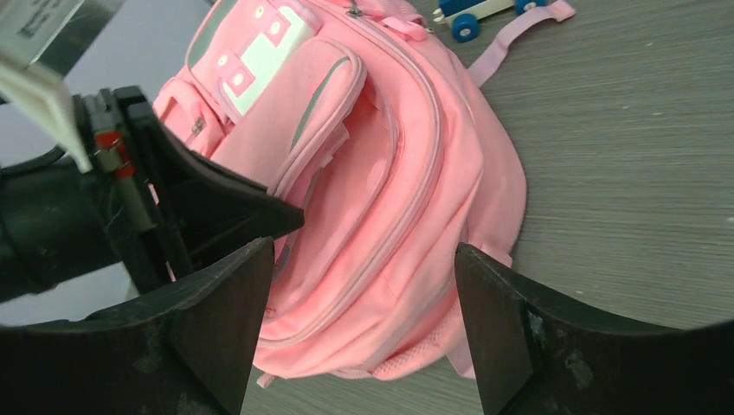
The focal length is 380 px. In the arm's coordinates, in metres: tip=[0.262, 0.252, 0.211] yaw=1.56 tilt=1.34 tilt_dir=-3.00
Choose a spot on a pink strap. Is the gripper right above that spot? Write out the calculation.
Pink strap: at (492, 52)
Where the gripper would land: (498, 311)
Error right in the picture ≈ 0.032 m
Error up in the picture ≈ 0.249 m
Picture right, in the arm's axes = (cos(yaw), sin(yaw)) = (cos(1.56), sin(1.56)) = (0.011, 1.000)
Picture up, in the arm's axes = (-sin(yaw), cos(yaw)) = (-1.000, 0.011)
Move = error right * picture right + error up * picture up = 0.032 * (0.011, 1.000) + 0.249 * (-1.000, 0.011) = (-0.249, 0.035) m
Target = tip + move = (0.262, 0.252) + (-0.249, 0.035) = (0.013, 0.287) m
Length of the move = sqrt((-0.249)^2 + 0.035^2) = 0.251 m
Lined up (within 0.02 m)? 0.251 >= 0.02, so no
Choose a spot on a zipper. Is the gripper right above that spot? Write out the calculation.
Zipper: at (363, 25)
Where the gripper would land: (498, 311)
Error right in the picture ≈ -0.038 m
Error up in the picture ≈ 0.204 m
Picture right, in the arm's axes = (cos(yaw), sin(yaw)) = (cos(1.56), sin(1.56)) = (0.011, 1.000)
Picture up, in the arm's axes = (-sin(yaw), cos(yaw)) = (-1.000, 0.011)
Move = error right * picture right + error up * picture up = -0.038 * (0.011, 1.000) + 0.204 * (-1.000, 0.011) = (-0.204, -0.036) m
Target = tip + move = (0.262, 0.252) + (-0.204, -0.036) = (0.058, 0.216) m
Length of the move = sqrt((-0.204)^2 + (-0.036)^2) = 0.207 m
Lined up (within 0.02 m)? 0.207 >= 0.02, so no
